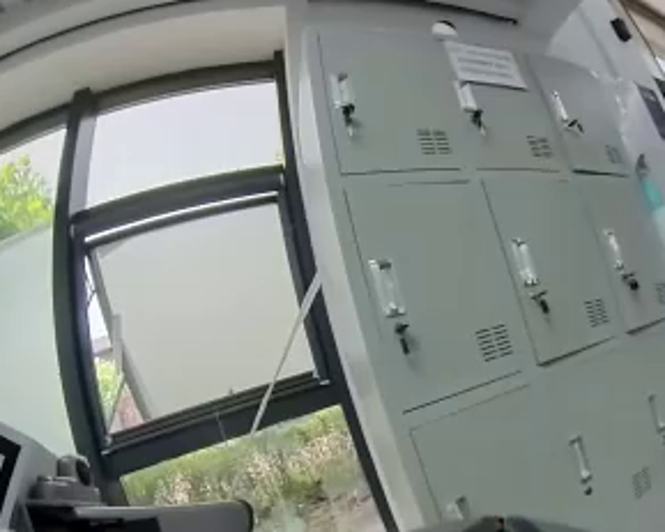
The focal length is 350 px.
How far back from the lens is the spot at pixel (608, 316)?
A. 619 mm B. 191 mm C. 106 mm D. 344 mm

A

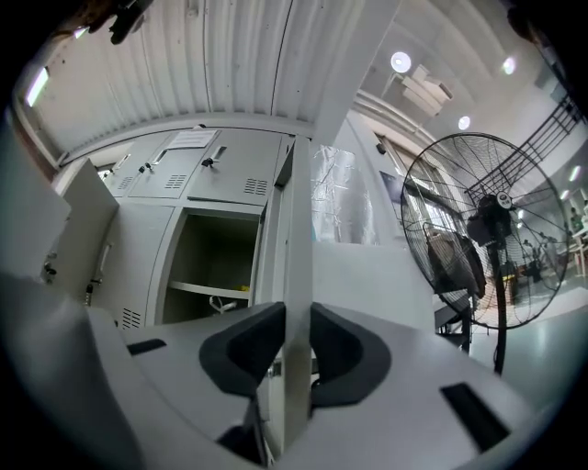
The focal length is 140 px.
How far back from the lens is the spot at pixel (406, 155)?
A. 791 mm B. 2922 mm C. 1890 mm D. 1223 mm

B

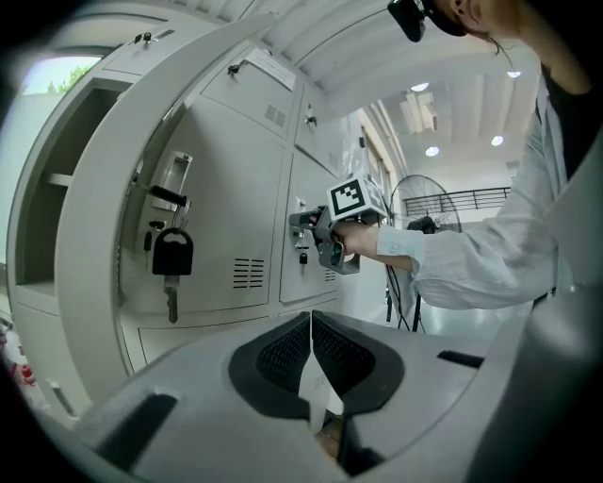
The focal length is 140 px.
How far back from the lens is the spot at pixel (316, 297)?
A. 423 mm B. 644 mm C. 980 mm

A

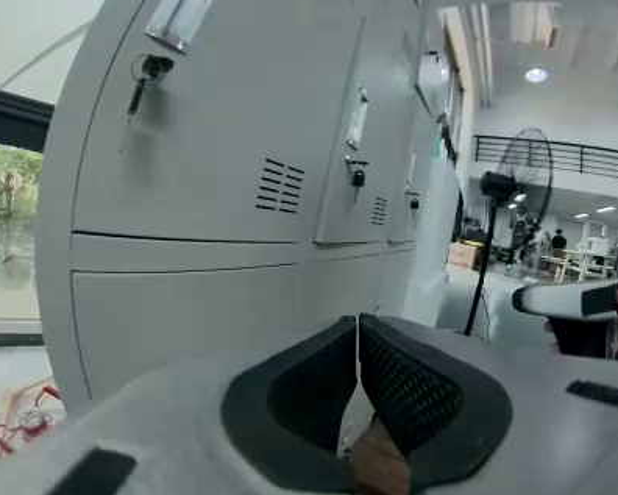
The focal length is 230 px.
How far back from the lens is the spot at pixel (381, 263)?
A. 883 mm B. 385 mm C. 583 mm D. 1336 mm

C

